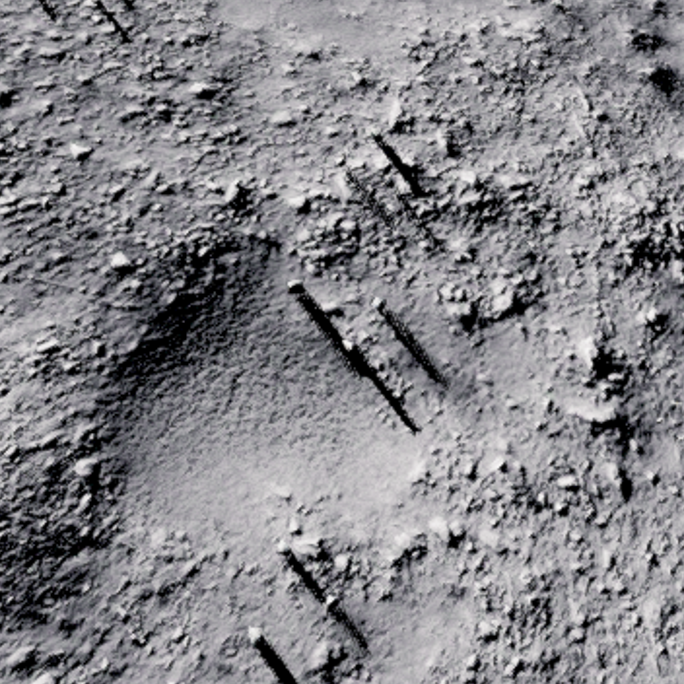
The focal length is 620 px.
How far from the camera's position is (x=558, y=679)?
5.67ft

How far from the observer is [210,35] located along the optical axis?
107 inches

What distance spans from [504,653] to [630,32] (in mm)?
3603

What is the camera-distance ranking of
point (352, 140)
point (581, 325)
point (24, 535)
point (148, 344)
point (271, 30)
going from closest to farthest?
point (24, 535) < point (148, 344) < point (581, 325) < point (352, 140) < point (271, 30)

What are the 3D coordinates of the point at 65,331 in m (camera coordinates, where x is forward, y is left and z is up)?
(1.79, 0.85, 0.03)

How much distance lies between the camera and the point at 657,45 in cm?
388

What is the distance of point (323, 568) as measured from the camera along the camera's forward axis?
1.68 metres

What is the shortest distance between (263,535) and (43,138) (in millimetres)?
1600

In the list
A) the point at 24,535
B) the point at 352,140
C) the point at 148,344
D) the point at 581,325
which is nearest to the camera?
the point at 24,535

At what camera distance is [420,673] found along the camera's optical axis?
162 centimetres

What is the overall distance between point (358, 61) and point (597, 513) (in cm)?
218

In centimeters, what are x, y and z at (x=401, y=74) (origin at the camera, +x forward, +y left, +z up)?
(300, -26, 126)

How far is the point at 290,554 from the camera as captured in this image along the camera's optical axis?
167cm

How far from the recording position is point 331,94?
2773mm

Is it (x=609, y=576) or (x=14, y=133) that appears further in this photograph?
(x=14, y=133)

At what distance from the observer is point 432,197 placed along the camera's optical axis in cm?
260

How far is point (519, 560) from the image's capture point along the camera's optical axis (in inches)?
73.8

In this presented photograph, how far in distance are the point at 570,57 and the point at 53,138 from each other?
108 inches

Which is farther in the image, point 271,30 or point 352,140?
point 271,30

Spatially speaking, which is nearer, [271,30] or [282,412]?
[282,412]

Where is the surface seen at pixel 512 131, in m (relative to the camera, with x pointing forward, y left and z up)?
(3.01, -0.76, 0.97)

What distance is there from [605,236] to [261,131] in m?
1.50

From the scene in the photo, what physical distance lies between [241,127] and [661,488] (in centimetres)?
199
